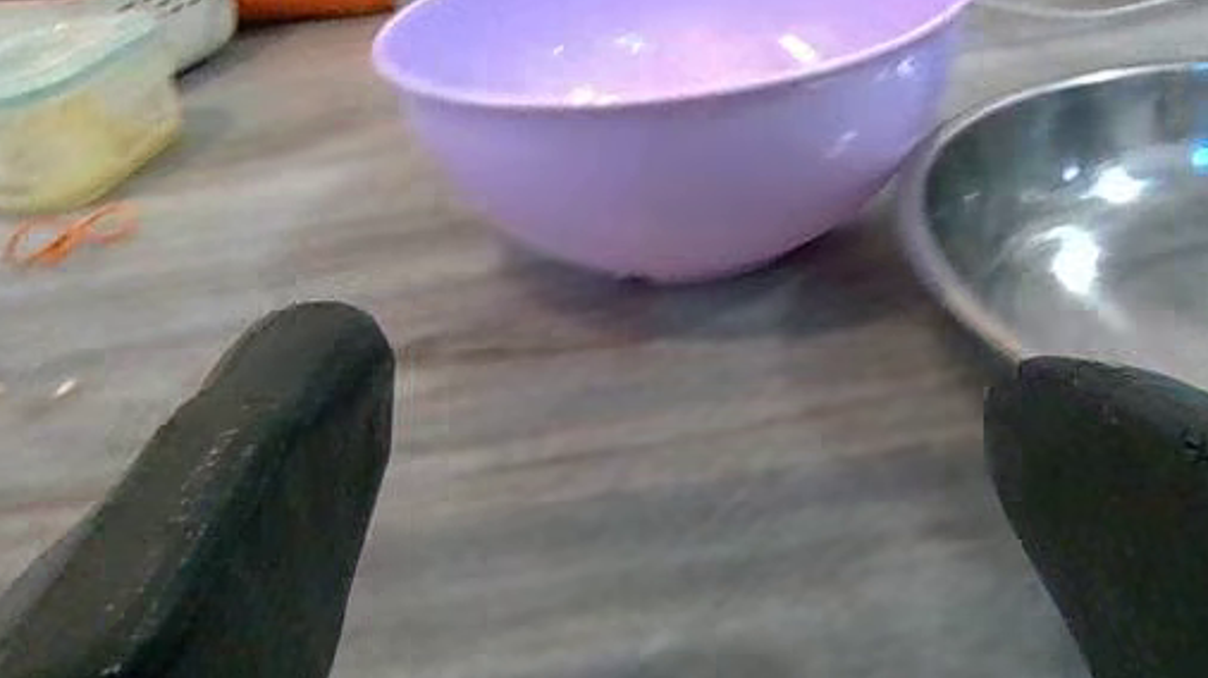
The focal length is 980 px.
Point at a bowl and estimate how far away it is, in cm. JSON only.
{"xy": [669, 106], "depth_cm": 17.7}
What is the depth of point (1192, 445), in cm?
7.3
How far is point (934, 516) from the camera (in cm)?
16.8
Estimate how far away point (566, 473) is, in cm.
18.9
